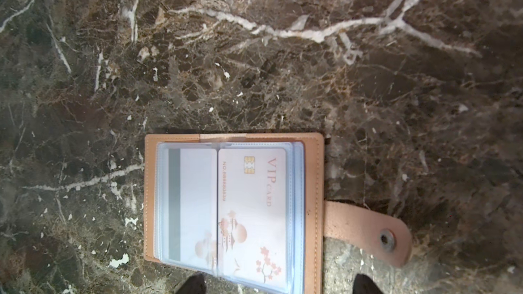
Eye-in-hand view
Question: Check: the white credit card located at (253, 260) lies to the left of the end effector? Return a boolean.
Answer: True

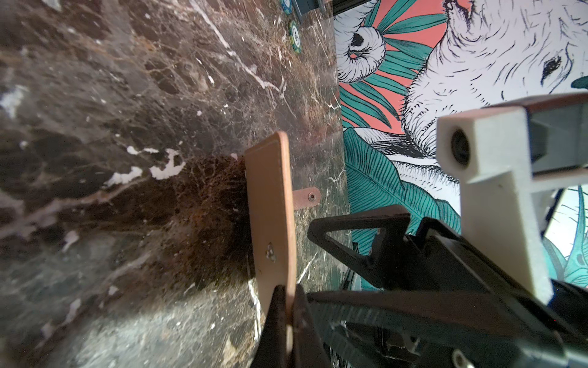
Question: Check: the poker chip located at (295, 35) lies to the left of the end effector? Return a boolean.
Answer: False

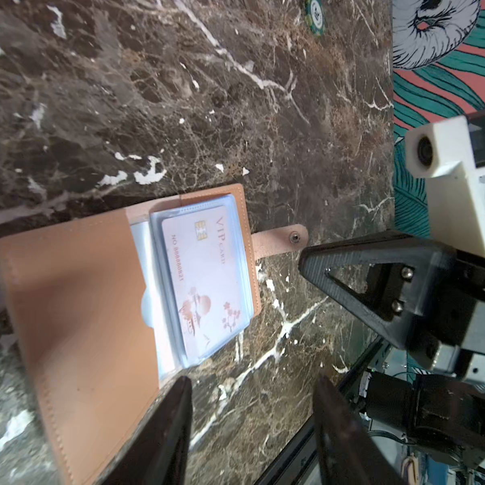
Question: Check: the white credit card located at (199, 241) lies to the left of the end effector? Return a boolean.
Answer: True

